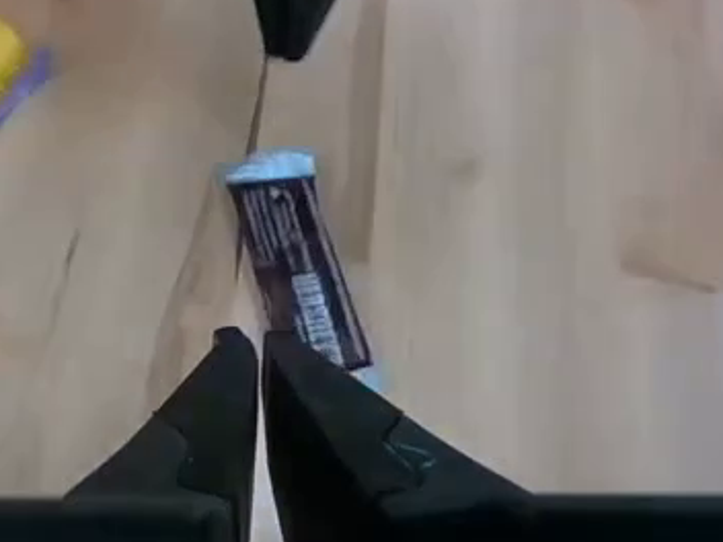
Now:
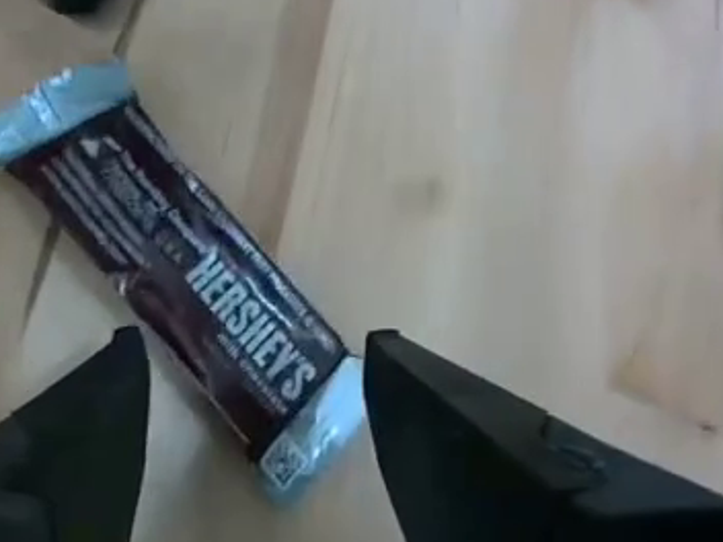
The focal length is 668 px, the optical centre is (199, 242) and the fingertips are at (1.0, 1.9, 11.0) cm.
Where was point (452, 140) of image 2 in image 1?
[479, 130]
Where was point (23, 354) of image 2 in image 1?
[237, 303]
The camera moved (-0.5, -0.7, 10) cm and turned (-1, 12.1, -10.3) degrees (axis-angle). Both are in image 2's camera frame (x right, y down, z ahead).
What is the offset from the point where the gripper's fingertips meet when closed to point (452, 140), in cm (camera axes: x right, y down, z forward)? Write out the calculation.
Same point in image 1: (479, 130)
Lens distortion: small
Without the rotation = (479, 130) rotated by (1, -12.1, 10.3) degrees = (341, 162)
Parallax in x = 341 - 452 = -111 px
Pixels from centre = 341 - 199 = 142 px
Depth = (focal length * move right - pixels from centre * move ahead) / parallax = (668 * (-0.5) - 142 * 10) / (-111) = (-334 - 1420) / (-111) = -1754 / (-111) = 15.8 cm
Right of the camera = (x - centre x) * depth / focal length = (452 - 199) * 15.8 / 668 = 6.0 cm
Down from the camera = (y - centre y) * depth / focal length = (140 - 242) * 15.8 / 668 = -2.4 cm
Offset = (right, down, depth) - fingertips = (6.0, -2.4, 15.8) - (1.0, 1.9, 11.0) = (5.0, -4.3, 4.8) cm
Between the fingers? no
